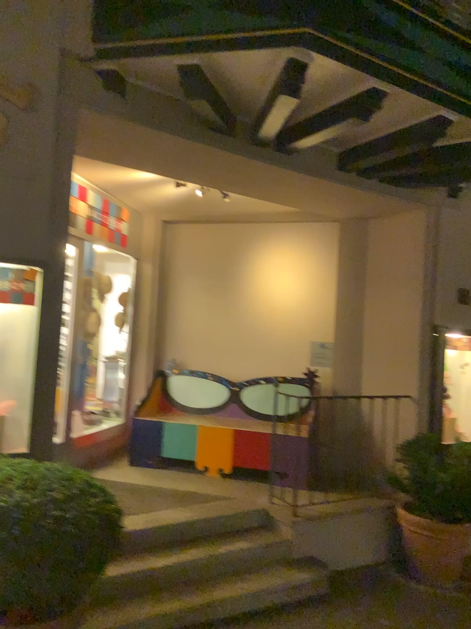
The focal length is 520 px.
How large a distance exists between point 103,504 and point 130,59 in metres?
2.25

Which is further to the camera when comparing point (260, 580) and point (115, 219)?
point (115, 219)

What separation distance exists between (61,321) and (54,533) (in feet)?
3.77

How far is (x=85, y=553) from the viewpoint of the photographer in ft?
6.51

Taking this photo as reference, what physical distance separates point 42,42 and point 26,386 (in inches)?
69.3

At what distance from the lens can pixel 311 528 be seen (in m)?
3.80

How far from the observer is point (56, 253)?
2.69 metres

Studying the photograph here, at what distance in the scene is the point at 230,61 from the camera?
2711 mm

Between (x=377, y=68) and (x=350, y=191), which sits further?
(x=350, y=191)

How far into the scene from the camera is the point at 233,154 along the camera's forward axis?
11.4ft

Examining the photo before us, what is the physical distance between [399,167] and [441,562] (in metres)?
2.84

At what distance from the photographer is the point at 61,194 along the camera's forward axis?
273 cm

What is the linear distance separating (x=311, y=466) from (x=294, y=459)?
31 centimetres

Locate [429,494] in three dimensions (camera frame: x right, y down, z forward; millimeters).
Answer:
(1354, 1293, 3631)

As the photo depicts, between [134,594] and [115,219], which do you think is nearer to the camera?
[134,594]

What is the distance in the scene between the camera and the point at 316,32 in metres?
2.59

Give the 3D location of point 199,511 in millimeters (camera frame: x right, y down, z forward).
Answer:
(-256, 1451, 3730)

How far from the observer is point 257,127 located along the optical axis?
3.28 metres

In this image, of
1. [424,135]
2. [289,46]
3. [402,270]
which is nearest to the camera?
[289,46]

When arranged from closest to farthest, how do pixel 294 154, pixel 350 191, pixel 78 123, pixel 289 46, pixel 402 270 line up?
pixel 289 46 → pixel 78 123 → pixel 294 154 → pixel 350 191 → pixel 402 270

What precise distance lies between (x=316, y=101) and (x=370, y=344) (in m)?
2.57

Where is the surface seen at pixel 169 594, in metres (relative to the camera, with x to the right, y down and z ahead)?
(-0.38, 1.66, 3.03)

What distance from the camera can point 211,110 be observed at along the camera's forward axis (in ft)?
10.4
